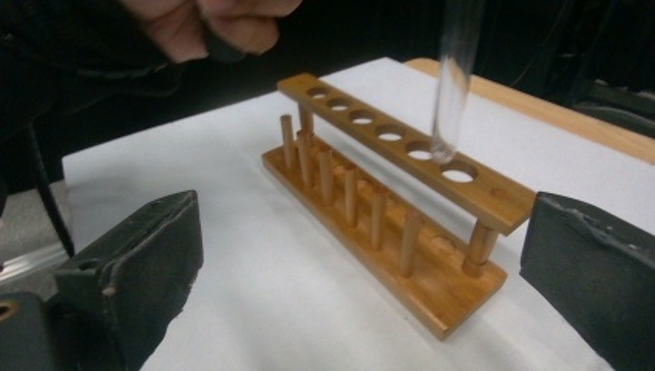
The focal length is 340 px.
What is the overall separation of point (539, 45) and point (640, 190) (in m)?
1.257

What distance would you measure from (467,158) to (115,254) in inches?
8.04

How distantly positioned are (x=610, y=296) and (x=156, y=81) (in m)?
0.257

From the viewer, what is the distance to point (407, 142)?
0.232m

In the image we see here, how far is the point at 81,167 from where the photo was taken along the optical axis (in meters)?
0.379

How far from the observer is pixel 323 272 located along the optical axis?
10.07 inches

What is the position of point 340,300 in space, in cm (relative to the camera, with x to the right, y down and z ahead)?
(1.0, 8.2, 23.7)

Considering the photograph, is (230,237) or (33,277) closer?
(230,237)

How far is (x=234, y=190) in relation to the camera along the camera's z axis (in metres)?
0.334

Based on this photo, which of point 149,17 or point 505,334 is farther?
point 505,334

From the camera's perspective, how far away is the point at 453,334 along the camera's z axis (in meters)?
0.215

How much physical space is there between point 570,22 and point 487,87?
3.865 ft

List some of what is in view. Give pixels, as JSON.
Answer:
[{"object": "rack", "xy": [402, 203]}]

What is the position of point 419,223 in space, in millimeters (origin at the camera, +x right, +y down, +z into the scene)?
(55, 23, 199)

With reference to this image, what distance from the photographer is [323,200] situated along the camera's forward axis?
28.6 cm

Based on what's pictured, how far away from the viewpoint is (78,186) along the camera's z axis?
1.160ft

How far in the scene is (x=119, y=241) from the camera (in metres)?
0.063

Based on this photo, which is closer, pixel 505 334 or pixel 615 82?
pixel 505 334
